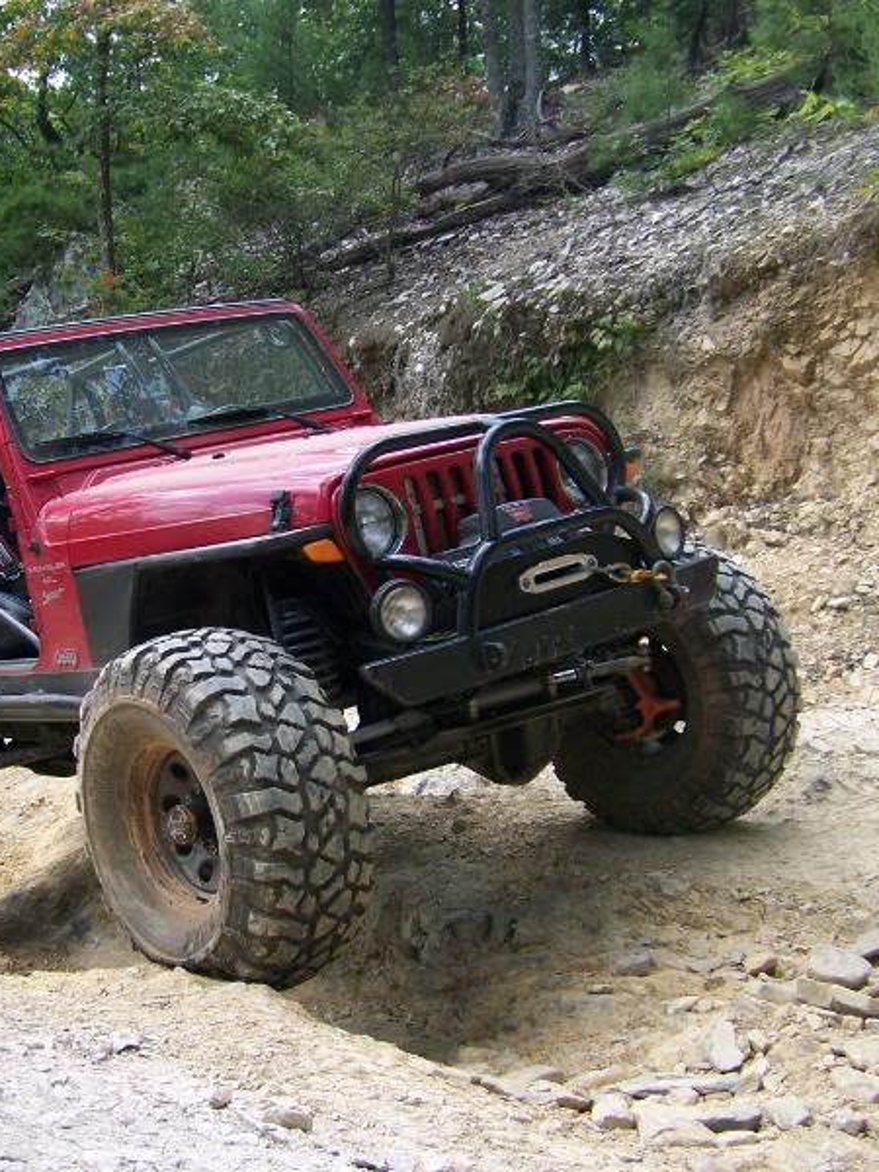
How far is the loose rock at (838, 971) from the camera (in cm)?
356.0
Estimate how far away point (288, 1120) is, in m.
2.89
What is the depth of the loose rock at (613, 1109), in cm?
293.0
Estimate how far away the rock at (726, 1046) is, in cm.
311.0
